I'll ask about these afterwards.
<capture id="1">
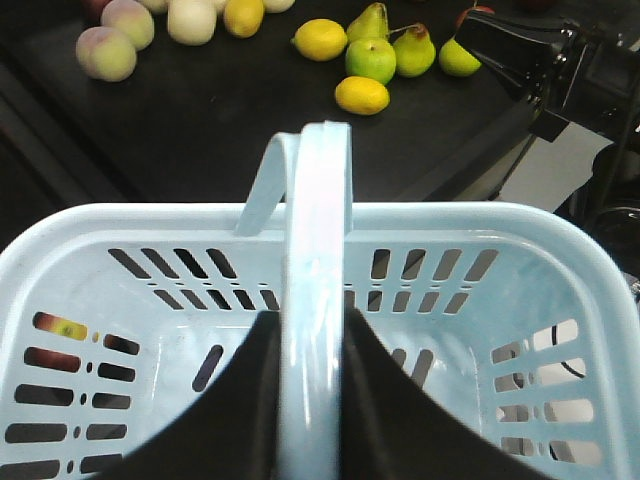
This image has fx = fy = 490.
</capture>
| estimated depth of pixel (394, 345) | 333mm |
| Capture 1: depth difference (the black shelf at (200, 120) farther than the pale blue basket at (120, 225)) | 474mm |
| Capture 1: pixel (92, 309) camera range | 270mm |
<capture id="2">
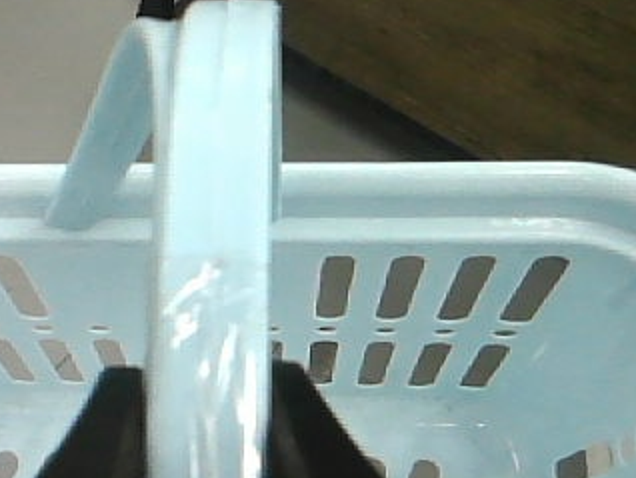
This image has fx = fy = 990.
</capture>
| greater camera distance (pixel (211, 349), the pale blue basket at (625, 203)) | the pale blue basket at (625, 203) |
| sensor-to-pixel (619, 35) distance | 1142mm |
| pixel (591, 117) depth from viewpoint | 1241mm |
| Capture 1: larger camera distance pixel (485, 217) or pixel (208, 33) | pixel (208, 33) |
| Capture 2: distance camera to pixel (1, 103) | 1395mm |
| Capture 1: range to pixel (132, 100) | 724mm |
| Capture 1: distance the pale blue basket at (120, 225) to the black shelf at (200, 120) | 500mm |
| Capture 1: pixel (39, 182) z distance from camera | 614mm |
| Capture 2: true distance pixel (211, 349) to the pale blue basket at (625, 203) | 144mm |
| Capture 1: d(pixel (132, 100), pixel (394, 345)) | 564mm |
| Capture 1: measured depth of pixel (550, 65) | 345mm |
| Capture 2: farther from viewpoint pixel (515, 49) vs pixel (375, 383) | pixel (515, 49) |
